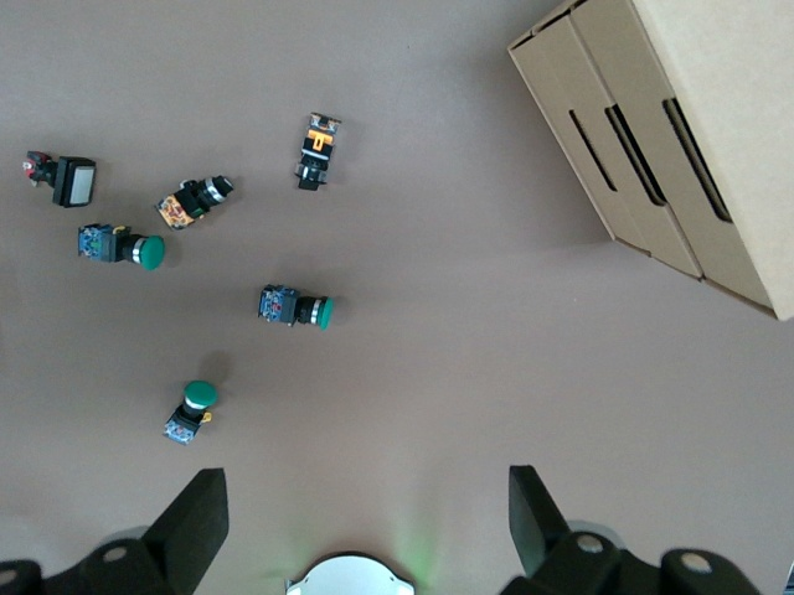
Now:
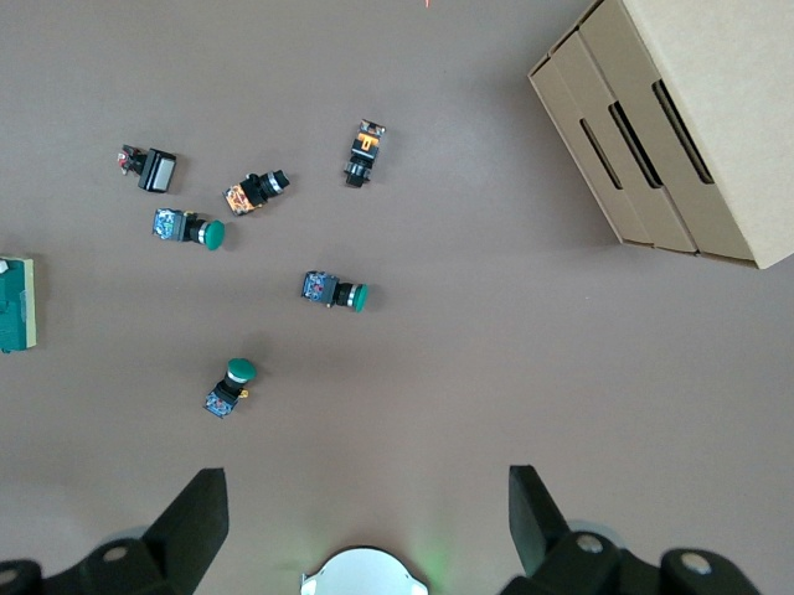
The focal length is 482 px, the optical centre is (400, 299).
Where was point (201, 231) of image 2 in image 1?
[135, 250]
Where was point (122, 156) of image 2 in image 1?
[28, 166]
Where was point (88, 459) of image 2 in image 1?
[47, 489]
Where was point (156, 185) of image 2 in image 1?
[75, 199]
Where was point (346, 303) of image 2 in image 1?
[309, 320]
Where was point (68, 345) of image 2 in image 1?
[4, 376]
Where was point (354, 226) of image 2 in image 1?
[312, 233]
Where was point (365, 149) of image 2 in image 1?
[317, 149]
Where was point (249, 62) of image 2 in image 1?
[169, 43]
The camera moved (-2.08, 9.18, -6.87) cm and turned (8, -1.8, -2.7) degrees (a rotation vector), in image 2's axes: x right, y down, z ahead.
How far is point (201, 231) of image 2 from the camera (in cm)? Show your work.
Same point in image 1: (135, 250)
Lens distortion: small
Without the rotation = (135, 250) rotated by (-8, 1.8, 2.7) degrees = (157, 306)
Shift in y = 306 − 231 = 75 px
Pixels from centre = 306 − 299 = 7 px
Depth = (focal length × move down − pixels from centre × move ahead) / shift = (482 × 9.18 − 7 × (-6.87)) / 75 = (4424.76 − (-48.09)) / 75 = 4472.85 / 75 = 59.6 cm
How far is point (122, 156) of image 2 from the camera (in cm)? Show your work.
Same point in image 1: (28, 166)
Lens distortion: small
Without the rotation = (28, 166) rotated by (-8, 1.8, 2.7) degrees = (67, 222)
Shift in y = 222 − 156 = 66 px
Pixels from centre = 222 − 299 = -77 px
Depth = (focal length × move down − pixels from centre × move ahead) / shift = (482 × 9.18 − (-77) × (-6.87)) / 66 = (4424.76 − 528.99) / 66 = 3895.77 / 66 = 59.0 cm
